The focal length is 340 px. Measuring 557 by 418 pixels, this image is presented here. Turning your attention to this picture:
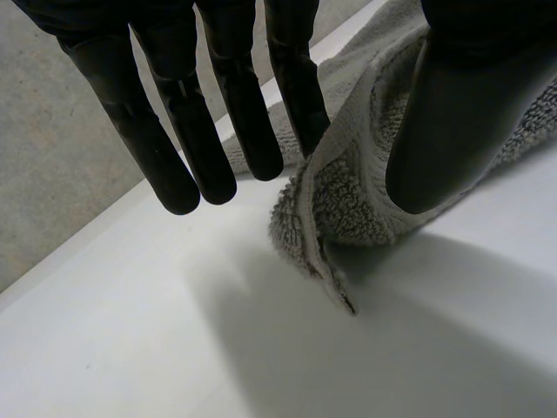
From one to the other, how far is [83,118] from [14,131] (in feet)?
0.315

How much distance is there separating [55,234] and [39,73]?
25.5 cm

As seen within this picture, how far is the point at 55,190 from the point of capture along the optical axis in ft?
1.824

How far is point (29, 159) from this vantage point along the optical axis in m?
0.531

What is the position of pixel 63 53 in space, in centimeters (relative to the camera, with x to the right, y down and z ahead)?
(-33.5, -24.5, 52.3)

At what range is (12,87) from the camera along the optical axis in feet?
1.656

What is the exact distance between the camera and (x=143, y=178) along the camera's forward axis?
613 mm

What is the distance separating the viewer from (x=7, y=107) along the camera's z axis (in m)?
0.507

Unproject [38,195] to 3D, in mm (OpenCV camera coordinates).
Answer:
(-389, -26, 547)

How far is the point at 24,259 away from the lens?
0.556 meters

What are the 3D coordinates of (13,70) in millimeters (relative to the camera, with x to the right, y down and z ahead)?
(-393, -210, 501)

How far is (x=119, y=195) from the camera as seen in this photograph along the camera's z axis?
23.64 inches

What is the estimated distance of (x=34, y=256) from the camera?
0.561m

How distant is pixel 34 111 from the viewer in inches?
20.55

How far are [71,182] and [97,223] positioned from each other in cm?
8.6

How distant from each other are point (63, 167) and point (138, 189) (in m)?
0.122

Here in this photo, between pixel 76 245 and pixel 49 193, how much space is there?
111 millimetres
